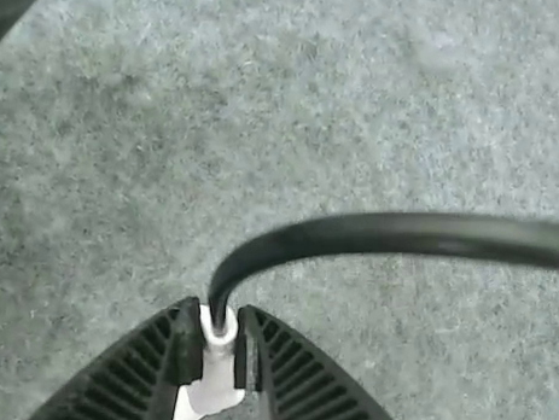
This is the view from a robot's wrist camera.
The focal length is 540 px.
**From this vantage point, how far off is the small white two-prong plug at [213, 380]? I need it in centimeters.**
That's 12.5 cm.

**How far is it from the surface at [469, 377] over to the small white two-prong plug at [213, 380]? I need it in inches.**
They're about 5.2 in apart.

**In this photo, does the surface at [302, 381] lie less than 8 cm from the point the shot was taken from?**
no

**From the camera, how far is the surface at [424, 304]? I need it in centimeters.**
Around 21.6 cm.

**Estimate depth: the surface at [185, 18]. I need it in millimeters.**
I'd say 199 mm.

